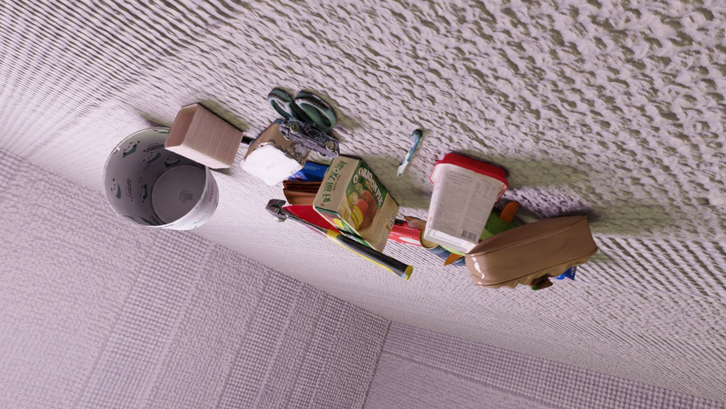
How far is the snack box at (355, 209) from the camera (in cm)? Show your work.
Endpoints: (322, 180), (396, 218)
Real size ≈ 16.6 cm
Size in the image = sqrt((396 - 322)^2 + (218 - 180)^2) = 83 px
Focal length ≈ 520 px
Distance = focal length * real size / size in the image = 520 * 16.6 / 83 = 104.0 cm
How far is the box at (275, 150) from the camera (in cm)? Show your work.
Endpoints: (279, 124), (242, 169)
Real size ≈ 10.9 cm
Size in the image = sqrt((279 - 242)^2 + (169 - 124)^2) = 58 px
Distance = focal length * real size / size in the image = 520 * 10.9 / 58 = 97.7 cm
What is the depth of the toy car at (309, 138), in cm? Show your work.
Endpoints: (280, 123), (339, 150)
Real size ≈ 10.5 cm
Size in the image = sqrt((339 - 280)^2 + (150 - 123)^2) = 65 px
Distance = focal length * real size / size in the image = 520 * 10.5 / 65 = 84.0 cm
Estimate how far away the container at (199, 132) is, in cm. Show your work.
Endpoints: (173, 123), (237, 150)
Real size ≈ 13.6 cm
Size in the image = sqrt((237 - 173)^2 + (150 - 123)^2) = 69 px
Distance = focal length * real size / size in the image = 520 * 13.6 / 69 = 102.5 cm
